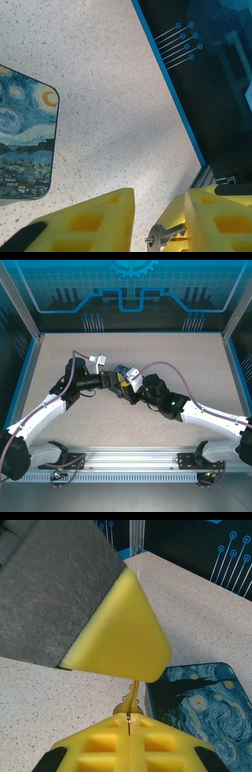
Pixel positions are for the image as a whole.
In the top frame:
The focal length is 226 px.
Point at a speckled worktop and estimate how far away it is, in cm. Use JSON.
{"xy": [87, 47], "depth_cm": 46.4}
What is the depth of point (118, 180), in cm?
41.6
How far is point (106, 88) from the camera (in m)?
0.472
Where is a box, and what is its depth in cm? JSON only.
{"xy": [12, 134], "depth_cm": 21.4}
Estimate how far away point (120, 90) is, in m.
0.510
